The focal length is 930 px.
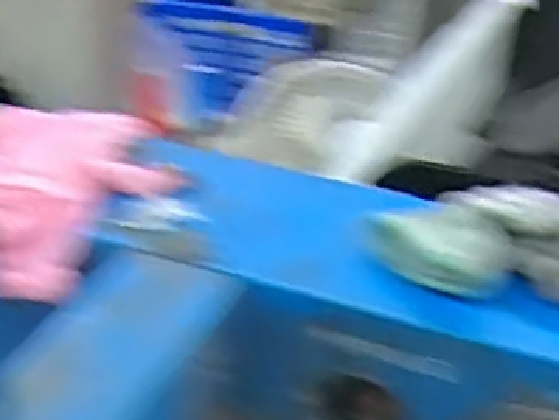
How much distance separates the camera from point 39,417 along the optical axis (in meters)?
0.331

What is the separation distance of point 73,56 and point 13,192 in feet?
2.259

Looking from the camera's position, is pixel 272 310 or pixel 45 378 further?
pixel 272 310

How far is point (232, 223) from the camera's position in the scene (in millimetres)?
457

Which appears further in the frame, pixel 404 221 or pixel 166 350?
pixel 404 221

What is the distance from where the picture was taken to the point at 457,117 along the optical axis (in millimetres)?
706

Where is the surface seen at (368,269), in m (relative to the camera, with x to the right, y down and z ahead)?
(0.040, 0.027, 0.419)

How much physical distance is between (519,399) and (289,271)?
0.374 ft

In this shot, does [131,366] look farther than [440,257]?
No

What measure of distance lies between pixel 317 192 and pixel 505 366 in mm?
123

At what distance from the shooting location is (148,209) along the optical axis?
1.491 feet

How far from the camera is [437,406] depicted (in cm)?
41.5

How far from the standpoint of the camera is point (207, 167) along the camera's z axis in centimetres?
50.4

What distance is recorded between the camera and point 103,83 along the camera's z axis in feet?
3.917

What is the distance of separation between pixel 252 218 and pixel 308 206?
29mm

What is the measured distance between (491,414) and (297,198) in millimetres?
136

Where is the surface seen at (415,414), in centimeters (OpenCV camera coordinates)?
(6.2, 9.3, 42.2)

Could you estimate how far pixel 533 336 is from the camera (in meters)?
0.397

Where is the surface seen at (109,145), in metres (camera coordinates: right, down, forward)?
(-0.091, -0.035, 0.494)

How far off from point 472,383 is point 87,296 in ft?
0.571

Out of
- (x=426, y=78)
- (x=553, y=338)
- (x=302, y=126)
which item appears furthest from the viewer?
(x=302, y=126)

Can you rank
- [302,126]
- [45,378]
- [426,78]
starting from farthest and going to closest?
1. [302,126]
2. [426,78]
3. [45,378]

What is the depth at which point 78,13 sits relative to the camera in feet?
3.460
